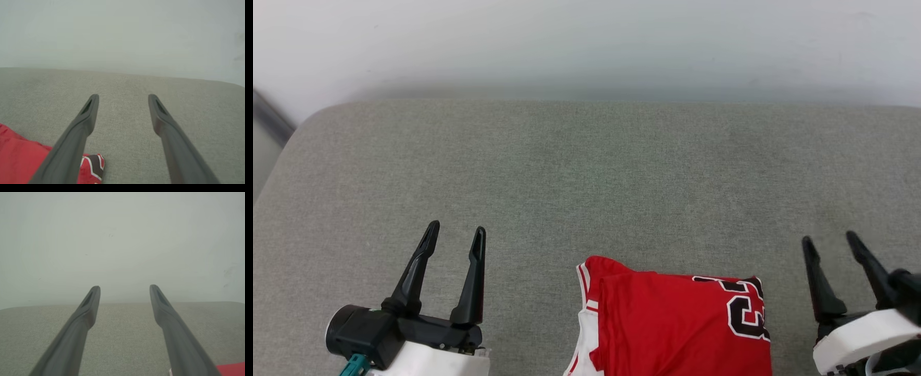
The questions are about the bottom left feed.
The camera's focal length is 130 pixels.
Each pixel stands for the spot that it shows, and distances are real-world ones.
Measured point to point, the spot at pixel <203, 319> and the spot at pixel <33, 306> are 59.0 cm apart.
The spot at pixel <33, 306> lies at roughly 46.4 cm from the camera.
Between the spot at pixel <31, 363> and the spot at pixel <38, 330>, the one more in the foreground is the spot at pixel <31, 363>.
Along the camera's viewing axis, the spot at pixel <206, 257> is 65.2 cm out.
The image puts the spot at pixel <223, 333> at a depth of 34.3 cm.
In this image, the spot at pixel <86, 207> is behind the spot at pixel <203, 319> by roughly 10.1 cm.
